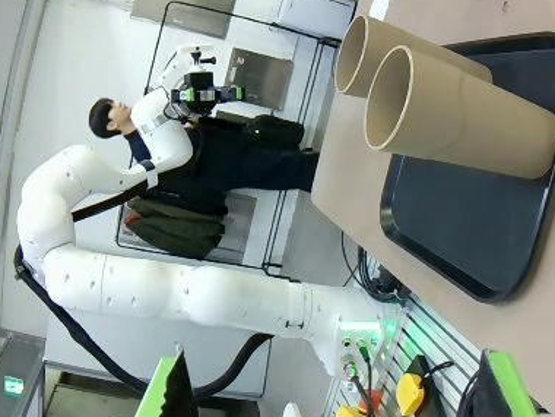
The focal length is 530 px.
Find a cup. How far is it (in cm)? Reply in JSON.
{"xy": [433, 111], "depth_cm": 38.3}
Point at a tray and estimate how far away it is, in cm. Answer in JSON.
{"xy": [466, 221], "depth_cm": 56.1}
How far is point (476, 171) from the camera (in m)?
0.555
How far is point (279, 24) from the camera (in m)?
4.060
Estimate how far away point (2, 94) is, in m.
3.588
